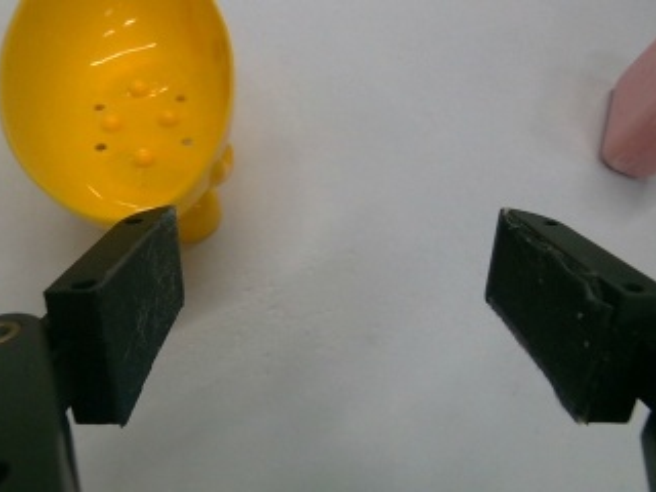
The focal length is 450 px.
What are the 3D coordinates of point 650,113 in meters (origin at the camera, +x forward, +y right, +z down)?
(0.213, 0.151, -0.062)

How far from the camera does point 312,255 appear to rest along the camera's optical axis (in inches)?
7.23

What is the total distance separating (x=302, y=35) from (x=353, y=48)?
30 millimetres

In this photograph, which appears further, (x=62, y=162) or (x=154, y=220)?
(x=62, y=162)

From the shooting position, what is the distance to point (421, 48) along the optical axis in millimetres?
264

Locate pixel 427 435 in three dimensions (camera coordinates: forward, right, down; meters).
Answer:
(0.157, 0.035, 0.067)

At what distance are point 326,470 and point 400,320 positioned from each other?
0.201ft

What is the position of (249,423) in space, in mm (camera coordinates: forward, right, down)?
(148, -27, 60)

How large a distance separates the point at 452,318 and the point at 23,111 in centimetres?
17.3

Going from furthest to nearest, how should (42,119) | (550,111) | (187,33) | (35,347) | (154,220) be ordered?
(550,111) > (187,33) > (42,119) > (154,220) > (35,347)

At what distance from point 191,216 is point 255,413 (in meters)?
0.075

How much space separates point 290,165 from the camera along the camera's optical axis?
0.205 metres

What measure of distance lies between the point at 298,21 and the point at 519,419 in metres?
0.231

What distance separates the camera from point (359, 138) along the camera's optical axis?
0.220 metres

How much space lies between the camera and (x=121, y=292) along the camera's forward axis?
7.6cm

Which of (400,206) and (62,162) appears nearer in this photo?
(62,162)

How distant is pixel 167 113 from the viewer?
0.174 meters

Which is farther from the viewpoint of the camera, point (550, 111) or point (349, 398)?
point (550, 111)

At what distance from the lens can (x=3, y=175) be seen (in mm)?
176

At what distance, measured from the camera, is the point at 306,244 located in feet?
0.608

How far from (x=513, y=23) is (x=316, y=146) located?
0.178 m

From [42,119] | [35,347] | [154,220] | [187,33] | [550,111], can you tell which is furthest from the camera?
[550,111]

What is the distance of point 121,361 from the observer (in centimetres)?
7.6
